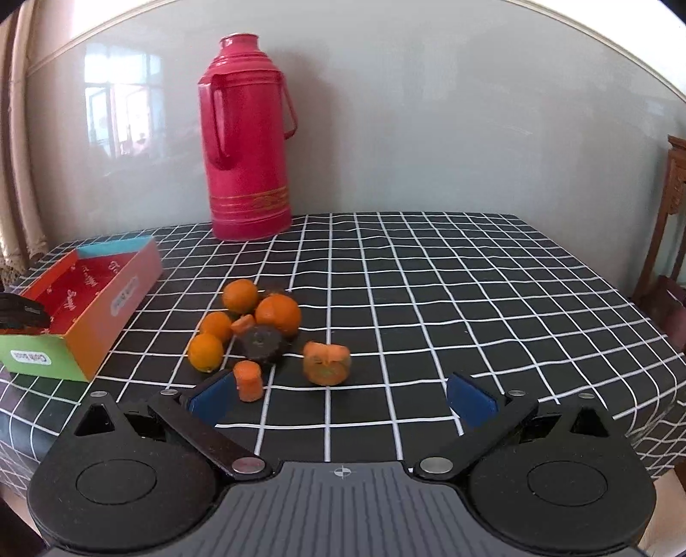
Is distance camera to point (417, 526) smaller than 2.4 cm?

no

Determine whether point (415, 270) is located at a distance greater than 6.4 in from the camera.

yes

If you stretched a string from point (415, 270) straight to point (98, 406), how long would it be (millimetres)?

383 mm

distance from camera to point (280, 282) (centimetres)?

38.3 cm

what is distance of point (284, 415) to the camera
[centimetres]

21.6 cm

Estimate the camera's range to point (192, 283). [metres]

0.390 m

